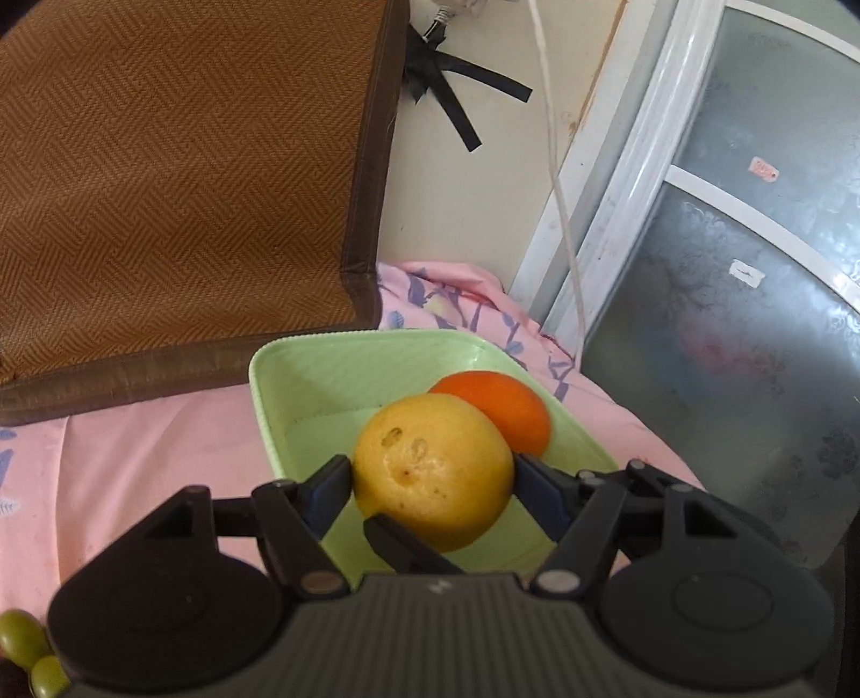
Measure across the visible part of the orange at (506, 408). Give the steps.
True span ≈ 6.6 cm
Opposite edges: (456, 373), (549, 439)
Apparent span = √((549 − 456)² + (439 − 373)²) = 114 px
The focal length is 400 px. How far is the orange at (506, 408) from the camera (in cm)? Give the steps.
Distance from the camera = focal length × true span / apparent span = 400 × 6.6 / 114 = 23.2 cm
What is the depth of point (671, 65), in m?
0.313
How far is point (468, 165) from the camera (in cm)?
38.2
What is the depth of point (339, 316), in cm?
33.0
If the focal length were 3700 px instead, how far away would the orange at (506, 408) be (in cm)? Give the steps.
Distance from the camera = focal length × true span / apparent span = 3700 × 6.6 / 114 = 214.2 cm
